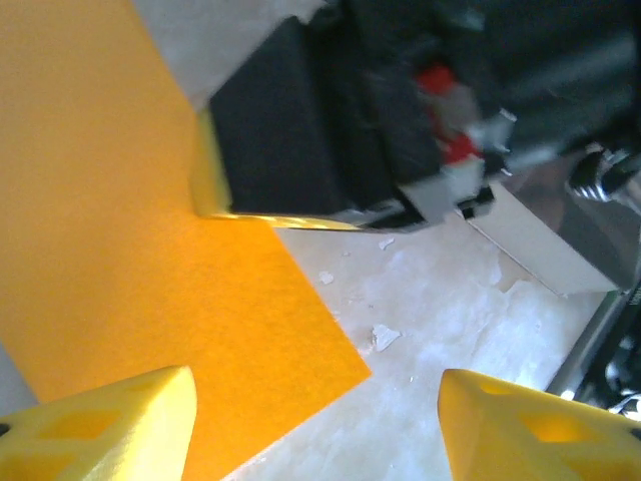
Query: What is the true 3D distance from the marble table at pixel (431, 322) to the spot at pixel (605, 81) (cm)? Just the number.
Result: 14.8
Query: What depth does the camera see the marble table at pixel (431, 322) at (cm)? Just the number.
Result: 21.2
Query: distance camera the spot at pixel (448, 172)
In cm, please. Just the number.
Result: 7.5
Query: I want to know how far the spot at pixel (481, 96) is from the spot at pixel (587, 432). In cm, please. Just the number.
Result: 6.1
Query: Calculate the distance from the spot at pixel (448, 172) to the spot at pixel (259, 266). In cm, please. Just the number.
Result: 10.5
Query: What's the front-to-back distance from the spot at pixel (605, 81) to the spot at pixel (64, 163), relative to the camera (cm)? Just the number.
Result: 5.8
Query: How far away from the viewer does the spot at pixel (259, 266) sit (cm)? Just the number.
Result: 16.6
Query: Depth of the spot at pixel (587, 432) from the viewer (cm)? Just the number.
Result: 6.5
